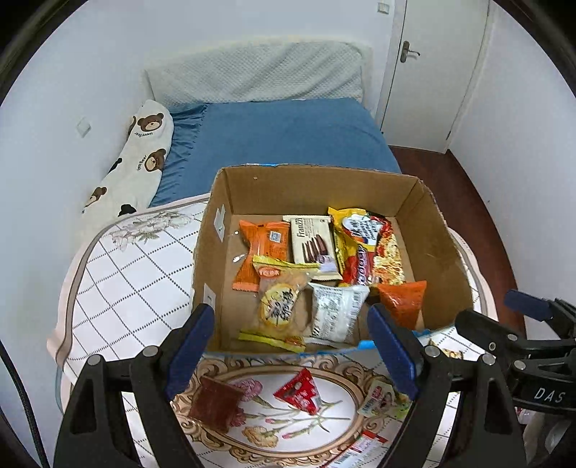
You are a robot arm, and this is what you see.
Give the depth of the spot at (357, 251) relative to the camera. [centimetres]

~31.2 centimetres

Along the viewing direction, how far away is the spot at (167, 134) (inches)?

~39.9 inches

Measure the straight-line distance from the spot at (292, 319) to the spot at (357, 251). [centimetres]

~13.8 centimetres

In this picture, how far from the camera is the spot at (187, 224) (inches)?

~14.3 inches

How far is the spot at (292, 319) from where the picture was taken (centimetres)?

~24.9 centimetres

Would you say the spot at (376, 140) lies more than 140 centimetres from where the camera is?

no

